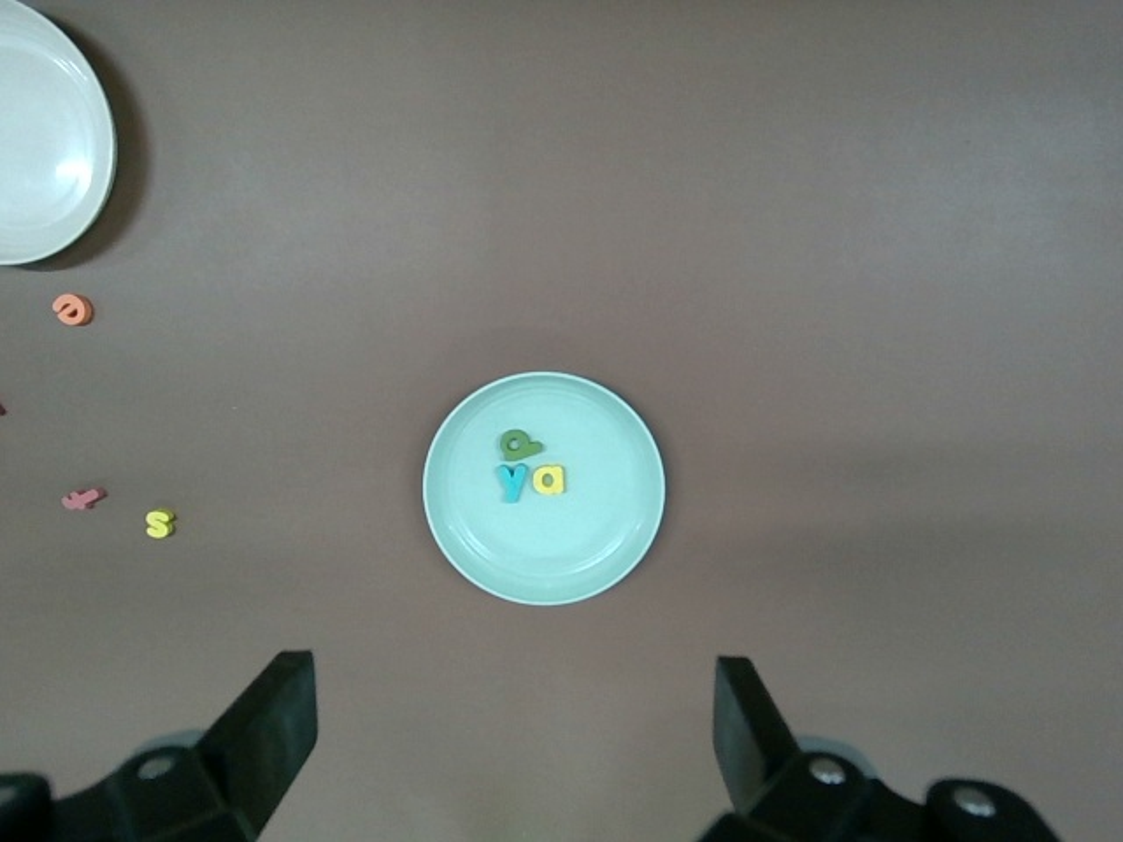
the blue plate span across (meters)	0.198
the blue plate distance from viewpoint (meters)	0.577
